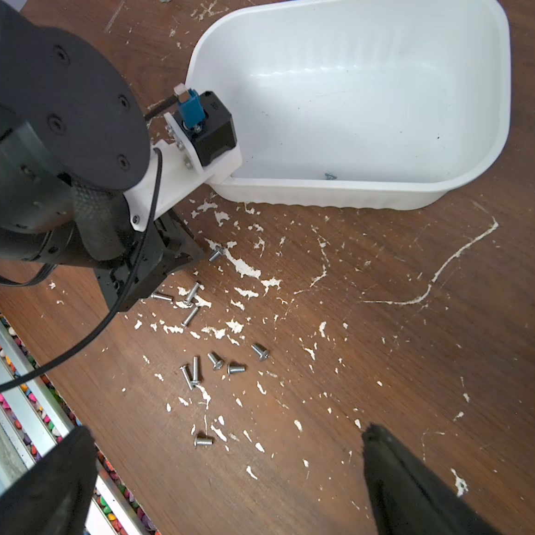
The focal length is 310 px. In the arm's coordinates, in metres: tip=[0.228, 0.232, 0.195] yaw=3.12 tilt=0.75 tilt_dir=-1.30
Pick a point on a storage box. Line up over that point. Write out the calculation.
Storage box: at (355, 95)
Where the gripper would land: (282, 386)
Error right in the image ≈ 0.081 m
Error up in the image ≈ 0.254 m
Image right, in the arm's axes = (cos(yaw), sin(yaw)) = (cos(3.12), sin(3.12)) = (-1.000, 0.022)
Image up, in the arm's axes = (-sin(yaw), cos(yaw)) = (-0.022, -1.000)
Move = error right × image right + error up × image up = 0.081 × (-1.000, 0.022) + 0.254 × (-0.022, -1.000) = (-0.087, -0.252) m
Goal = tip + move = (0.228, 0.232) + (-0.087, -0.252) = (0.141, -0.020) m
Distance to move = √((-0.087)² + (-0.252)²) = 0.267 m
Already lined up (within 0.02 m)? 0.267 ≥ 0.02, so no
